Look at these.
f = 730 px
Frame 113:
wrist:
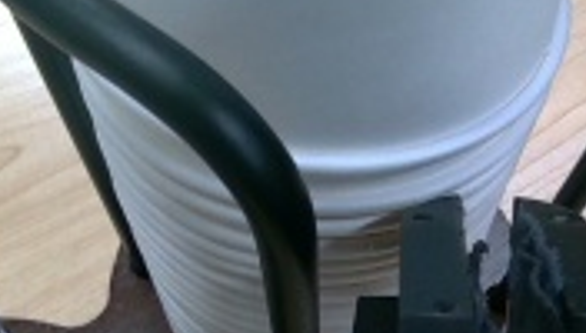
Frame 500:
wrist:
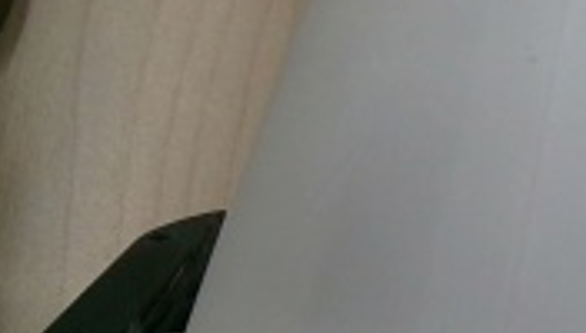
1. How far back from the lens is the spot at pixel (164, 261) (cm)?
8.4 cm
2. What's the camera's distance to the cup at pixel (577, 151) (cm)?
5.3 cm
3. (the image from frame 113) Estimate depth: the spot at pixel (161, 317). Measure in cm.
18.0 cm
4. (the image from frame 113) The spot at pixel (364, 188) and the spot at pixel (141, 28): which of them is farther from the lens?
The spot at pixel (364, 188)
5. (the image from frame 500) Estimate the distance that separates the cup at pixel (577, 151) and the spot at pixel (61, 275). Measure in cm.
13.5 cm
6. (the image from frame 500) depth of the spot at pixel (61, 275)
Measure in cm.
16.5 cm
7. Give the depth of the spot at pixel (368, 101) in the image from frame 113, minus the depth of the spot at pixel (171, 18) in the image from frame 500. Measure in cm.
-10.4 cm
